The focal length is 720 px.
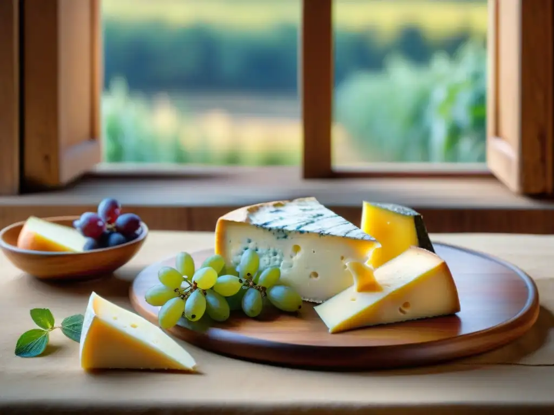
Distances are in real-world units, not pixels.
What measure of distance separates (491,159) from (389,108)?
1.10 feet

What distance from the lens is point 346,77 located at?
210cm

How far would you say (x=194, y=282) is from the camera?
0.79m

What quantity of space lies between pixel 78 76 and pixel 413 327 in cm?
158

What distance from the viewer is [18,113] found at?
1836 millimetres

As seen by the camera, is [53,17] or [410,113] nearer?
[53,17]

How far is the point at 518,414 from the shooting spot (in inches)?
23.6

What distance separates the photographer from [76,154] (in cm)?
198

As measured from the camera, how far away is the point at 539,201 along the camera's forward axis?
1.76 meters

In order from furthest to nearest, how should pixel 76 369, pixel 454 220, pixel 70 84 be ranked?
pixel 70 84, pixel 454 220, pixel 76 369

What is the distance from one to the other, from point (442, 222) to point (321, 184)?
390 millimetres

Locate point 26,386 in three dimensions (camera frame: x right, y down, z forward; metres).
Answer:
(-0.22, 0.16, 0.64)

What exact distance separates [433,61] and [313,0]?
463 mm

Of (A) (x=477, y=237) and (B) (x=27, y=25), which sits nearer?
(A) (x=477, y=237)

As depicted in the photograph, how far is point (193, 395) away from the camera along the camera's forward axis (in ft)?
2.03

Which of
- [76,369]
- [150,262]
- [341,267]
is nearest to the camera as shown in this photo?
[76,369]

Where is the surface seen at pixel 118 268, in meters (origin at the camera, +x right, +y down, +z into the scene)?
(-0.22, 0.08, 0.99)

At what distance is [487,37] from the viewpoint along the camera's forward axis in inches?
84.4

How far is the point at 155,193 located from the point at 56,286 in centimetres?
92

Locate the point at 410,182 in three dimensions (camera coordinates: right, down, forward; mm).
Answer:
(374, -69, 2008)

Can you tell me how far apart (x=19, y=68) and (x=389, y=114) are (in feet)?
3.44

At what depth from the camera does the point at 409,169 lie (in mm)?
2094

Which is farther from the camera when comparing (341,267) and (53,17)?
(53,17)
